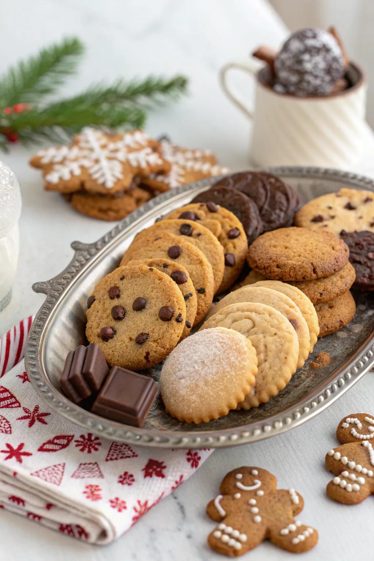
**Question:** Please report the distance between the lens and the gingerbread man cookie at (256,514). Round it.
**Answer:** 45 cm.

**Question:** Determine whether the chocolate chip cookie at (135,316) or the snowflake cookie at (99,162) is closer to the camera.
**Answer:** The chocolate chip cookie.

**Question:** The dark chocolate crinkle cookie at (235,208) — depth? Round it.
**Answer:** 59 cm.

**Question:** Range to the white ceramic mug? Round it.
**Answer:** 70 cm.

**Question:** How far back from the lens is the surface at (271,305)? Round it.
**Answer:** 51 cm.

